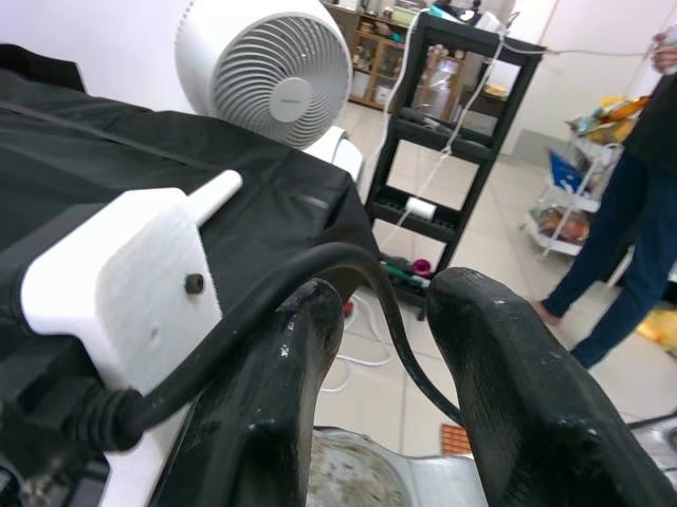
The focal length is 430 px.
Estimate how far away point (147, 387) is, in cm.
7.4
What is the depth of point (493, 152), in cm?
117.4
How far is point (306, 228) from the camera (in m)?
0.480
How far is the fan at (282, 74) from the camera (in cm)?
69.9
